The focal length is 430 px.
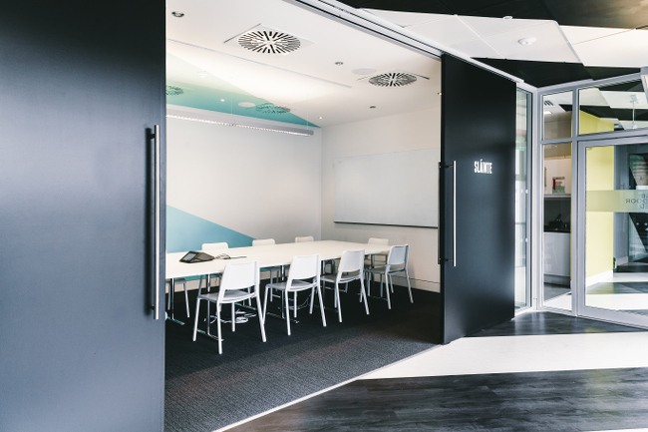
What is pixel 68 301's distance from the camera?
2275mm

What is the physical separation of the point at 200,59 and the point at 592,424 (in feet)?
16.3

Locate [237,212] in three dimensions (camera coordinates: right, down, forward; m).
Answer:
(-1.59, -0.07, 8.02)

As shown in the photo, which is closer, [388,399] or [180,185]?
[388,399]

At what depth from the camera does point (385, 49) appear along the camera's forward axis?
453cm

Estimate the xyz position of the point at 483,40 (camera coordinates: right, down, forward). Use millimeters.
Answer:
(1566, -1728, 4277)

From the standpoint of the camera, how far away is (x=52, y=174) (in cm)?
222

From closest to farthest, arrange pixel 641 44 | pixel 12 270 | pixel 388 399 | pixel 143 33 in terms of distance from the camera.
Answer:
pixel 12 270, pixel 143 33, pixel 388 399, pixel 641 44

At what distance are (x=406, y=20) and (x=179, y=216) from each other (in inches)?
193

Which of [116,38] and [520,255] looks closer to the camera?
[116,38]

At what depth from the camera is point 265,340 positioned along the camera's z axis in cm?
465

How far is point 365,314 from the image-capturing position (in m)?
5.84

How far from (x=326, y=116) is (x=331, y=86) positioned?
205 cm

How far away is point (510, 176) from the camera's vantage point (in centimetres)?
548

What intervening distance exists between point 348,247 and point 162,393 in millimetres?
4283

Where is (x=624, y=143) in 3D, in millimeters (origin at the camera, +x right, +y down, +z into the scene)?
(3649, -884, 5273)

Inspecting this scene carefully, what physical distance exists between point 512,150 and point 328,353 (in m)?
3.45

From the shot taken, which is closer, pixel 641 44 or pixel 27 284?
pixel 27 284

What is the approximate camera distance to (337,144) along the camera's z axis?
8961 millimetres

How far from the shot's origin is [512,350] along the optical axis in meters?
4.40

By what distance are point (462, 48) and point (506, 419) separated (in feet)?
11.5

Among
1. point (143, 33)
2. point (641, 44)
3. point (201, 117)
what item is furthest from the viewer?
point (201, 117)

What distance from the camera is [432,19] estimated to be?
381 cm
